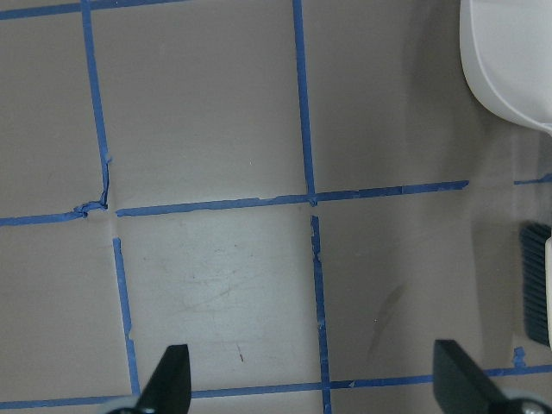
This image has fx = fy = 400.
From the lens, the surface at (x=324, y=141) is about 18.3 in away.
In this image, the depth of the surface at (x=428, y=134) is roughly 18.2 in.
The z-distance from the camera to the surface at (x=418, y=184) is 18.5 in.
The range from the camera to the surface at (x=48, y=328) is 19.6 in.
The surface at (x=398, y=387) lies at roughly 19.8 in from the camera.
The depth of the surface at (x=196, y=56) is 17.9 in.
